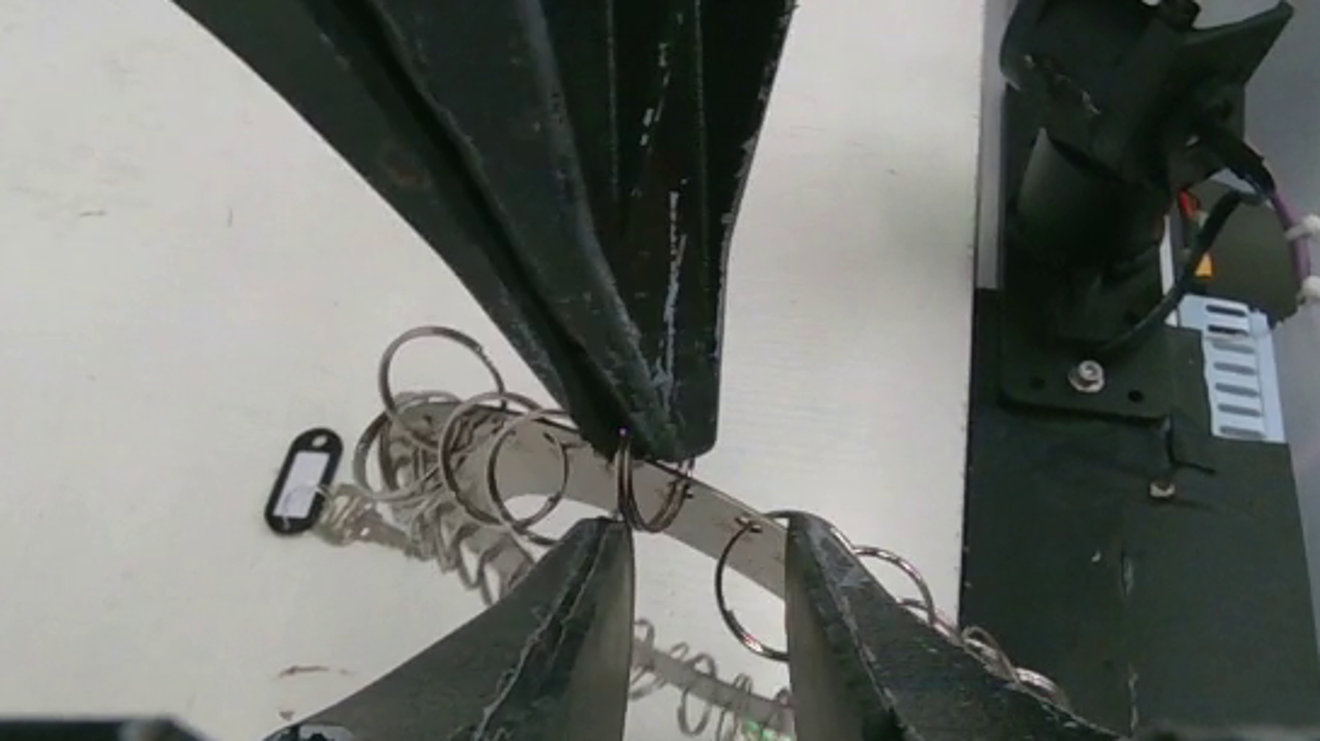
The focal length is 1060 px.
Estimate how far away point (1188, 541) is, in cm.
39.7
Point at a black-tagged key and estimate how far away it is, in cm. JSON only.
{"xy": [301, 480], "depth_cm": 40.6}
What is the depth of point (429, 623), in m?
0.376
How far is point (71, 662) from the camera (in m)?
0.371
